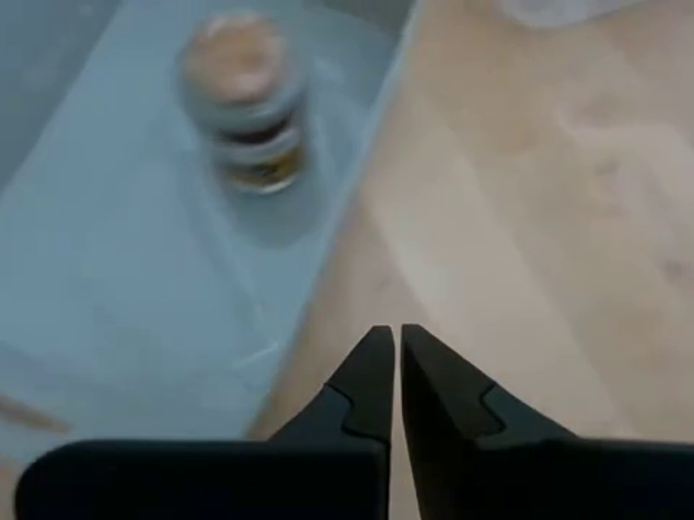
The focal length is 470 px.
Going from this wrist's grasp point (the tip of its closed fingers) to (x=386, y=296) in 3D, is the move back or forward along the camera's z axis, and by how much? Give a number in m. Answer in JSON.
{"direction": "forward", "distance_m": 0.067}

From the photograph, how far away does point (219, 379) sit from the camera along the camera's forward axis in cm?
16.3

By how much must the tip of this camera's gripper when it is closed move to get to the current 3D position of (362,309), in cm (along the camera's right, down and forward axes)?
(-0.6, 0.0, 6.5)

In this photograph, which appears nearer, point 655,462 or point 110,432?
point 655,462

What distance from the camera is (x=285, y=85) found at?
135mm

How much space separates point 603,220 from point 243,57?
15.1 cm

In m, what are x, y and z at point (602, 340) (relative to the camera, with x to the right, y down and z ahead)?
(0.096, 0.030, 0.174)

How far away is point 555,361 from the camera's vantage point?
171 mm

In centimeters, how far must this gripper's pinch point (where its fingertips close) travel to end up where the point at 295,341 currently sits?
6.8

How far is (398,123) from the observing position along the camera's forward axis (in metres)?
0.198

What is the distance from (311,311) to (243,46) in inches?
3.56

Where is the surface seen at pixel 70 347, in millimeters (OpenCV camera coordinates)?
(-97, 31, 163)

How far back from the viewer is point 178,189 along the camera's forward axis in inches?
7.18

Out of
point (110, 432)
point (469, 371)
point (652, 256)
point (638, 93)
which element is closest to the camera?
point (469, 371)

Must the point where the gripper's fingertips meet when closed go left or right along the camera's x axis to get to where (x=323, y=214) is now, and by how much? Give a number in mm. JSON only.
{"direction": "left", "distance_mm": 21}

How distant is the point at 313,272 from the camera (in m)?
0.177

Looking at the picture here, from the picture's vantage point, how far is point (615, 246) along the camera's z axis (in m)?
0.186

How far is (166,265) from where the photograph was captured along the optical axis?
174 millimetres

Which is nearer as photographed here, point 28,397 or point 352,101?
point 28,397

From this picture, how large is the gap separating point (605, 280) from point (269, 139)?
13.8 cm

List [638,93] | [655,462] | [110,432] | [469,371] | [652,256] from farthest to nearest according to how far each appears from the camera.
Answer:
[638,93], [652,256], [110,432], [469,371], [655,462]

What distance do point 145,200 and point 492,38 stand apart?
0.549ft

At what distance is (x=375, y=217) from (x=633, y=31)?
0.516 ft

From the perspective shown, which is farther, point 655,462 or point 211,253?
point 211,253

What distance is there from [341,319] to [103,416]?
0.087 meters

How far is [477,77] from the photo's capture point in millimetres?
206

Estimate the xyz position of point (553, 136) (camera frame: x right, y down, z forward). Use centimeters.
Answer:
(8.8, -5.3, 19.9)
